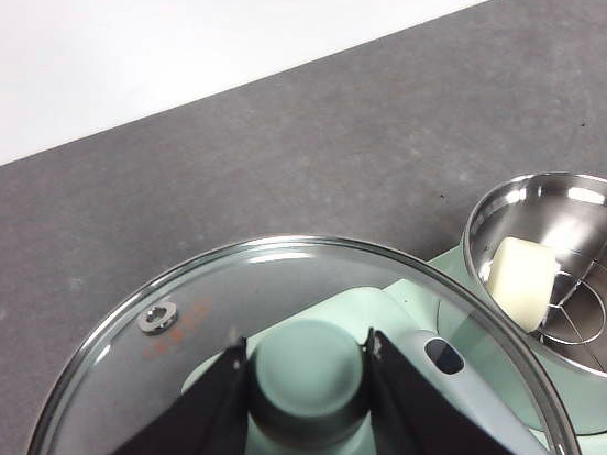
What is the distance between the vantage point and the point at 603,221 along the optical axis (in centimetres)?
36.2

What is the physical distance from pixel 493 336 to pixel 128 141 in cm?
51.5

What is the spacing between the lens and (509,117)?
2.000 feet

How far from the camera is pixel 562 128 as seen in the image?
0.598 metres

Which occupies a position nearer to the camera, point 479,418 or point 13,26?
point 479,418

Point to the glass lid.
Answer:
[289,298]

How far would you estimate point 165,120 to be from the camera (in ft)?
2.014

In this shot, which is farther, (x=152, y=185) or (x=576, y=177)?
(x=152, y=185)

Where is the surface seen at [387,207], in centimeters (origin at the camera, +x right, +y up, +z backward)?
(8.8, 2.1, -51.9)

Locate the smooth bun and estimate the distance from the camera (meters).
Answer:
(523, 279), 0.326 meters

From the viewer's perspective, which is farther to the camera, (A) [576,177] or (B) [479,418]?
(A) [576,177]

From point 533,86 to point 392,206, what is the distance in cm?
29.1

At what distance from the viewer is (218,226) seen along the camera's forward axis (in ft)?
1.654

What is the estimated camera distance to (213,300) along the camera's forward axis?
0.623ft

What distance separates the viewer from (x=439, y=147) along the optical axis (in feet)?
1.892

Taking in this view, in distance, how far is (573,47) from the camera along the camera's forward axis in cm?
70.4

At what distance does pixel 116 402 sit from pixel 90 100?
480 mm

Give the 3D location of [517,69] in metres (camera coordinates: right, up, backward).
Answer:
(0.286, 0.211, -0.672)

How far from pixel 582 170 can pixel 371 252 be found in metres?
0.458
